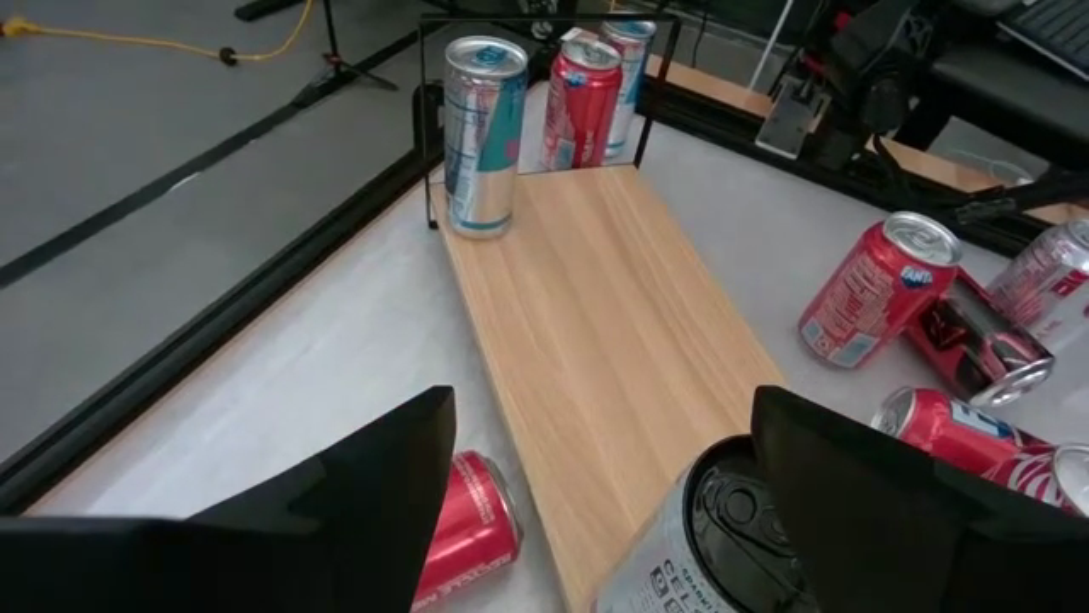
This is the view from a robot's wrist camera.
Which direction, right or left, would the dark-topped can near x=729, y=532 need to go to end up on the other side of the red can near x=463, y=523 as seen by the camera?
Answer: left
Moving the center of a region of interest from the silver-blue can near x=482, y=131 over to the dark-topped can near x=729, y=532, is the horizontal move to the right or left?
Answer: right
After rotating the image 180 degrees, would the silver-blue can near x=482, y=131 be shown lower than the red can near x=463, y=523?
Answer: yes
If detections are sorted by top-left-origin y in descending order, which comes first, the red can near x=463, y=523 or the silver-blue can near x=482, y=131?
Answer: the red can
